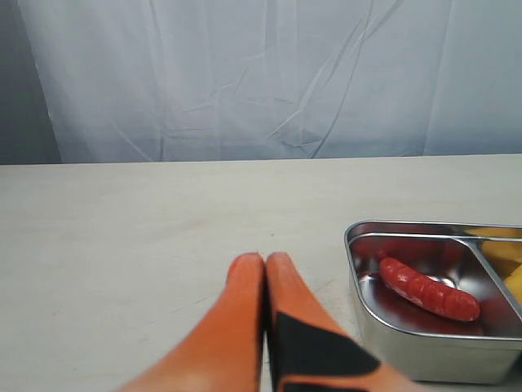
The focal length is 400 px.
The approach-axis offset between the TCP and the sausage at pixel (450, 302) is 207 millimeters.
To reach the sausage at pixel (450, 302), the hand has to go right.
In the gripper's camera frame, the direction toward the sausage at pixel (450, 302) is down.
